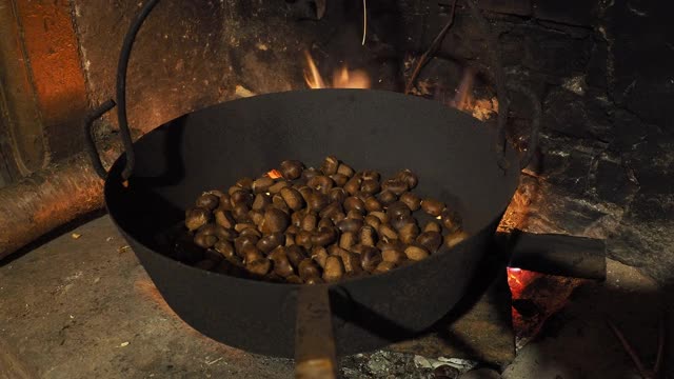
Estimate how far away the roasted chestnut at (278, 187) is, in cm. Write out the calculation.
Opposite edges: (269, 192), (286, 181)
True span ≈ 2.4 cm
Apparent span = √((286 − 269)² + (192 − 181)²) = 20 px
Focal length ≈ 1060 px
Distance from the camera = focal length × true span / apparent span = 1060 × 2.4 / 20 = 127.2 cm
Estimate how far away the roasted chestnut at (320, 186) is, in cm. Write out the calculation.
Opposite edges: (306, 184), (333, 184)
True span ≈ 3.2 cm
Apparent span = 333 − 306 = 27 px
Distance from the camera = focal length × true span / apparent span = 1060 × 3.2 / 27 = 125.6 cm
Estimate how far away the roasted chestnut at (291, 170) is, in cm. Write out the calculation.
Opposite edges: (279, 169), (304, 169)
True span ≈ 2.9 cm
Apparent span = 304 − 279 = 25 px
Distance from the camera = focal length × true span / apparent span = 1060 × 2.9 / 25 = 123.0 cm
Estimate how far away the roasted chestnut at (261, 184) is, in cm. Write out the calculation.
Opposite edges: (252, 184), (273, 184)
True span ≈ 2.5 cm
Apparent span = 273 − 252 = 21 px
Distance from the camera = focal length × true span / apparent span = 1060 × 2.5 / 21 = 126.2 cm
